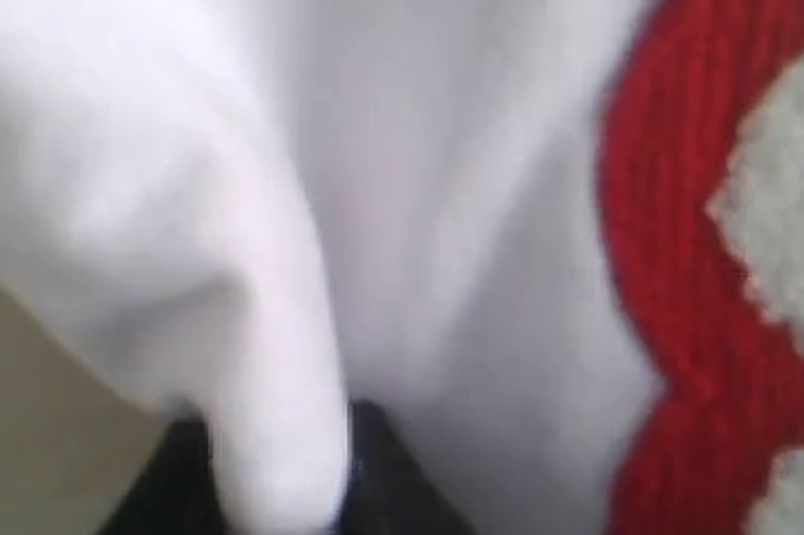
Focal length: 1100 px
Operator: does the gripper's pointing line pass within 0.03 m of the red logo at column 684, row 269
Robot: no
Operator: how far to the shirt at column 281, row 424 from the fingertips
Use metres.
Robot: 0.021 m
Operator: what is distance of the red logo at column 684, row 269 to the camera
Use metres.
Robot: 0.113 m
